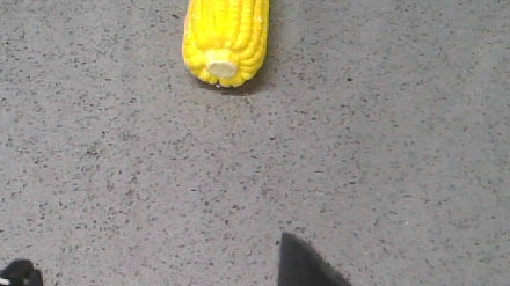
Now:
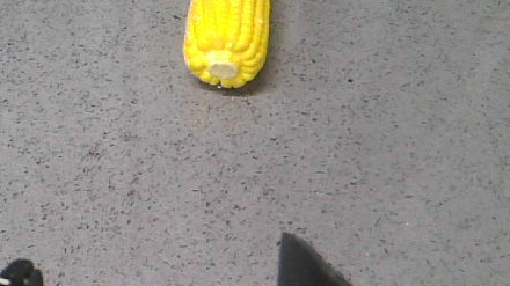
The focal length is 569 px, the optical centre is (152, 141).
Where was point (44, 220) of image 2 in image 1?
[42, 220]
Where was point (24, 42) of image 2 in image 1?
[23, 41]
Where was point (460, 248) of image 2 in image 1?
[459, 247]
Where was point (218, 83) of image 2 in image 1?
[217, 83]
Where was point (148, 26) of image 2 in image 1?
[147, 24]
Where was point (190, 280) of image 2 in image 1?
[189, 280]
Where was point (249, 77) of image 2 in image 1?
[248, 76]
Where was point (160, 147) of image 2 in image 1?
[159, 146]
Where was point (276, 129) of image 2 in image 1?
[275, 128]
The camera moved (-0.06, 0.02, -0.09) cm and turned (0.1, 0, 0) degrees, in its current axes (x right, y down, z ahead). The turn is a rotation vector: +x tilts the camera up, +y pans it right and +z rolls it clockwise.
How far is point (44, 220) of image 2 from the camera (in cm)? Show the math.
In image 1: (42, 220)
Lens distortion: small
With the camera's turn undone = (42, 220) rotated by (-0.1, 0, 0) degrees = (42, 221)
Shift in x = 42 − 44 = -2 px, too small to triangulate
Estimated depth ≈ 29.5 cm
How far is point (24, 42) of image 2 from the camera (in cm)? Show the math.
In image 1: (23, 41)
Lens distortion: small
With the camera's turn undone = (23, 41) rotated by (-0.1, 0, 0) degrees = (23, 42)
Shift in x = 23 − 24 = -1 px, too small to triangulate
Estimated depth ≈ 38.7 cm
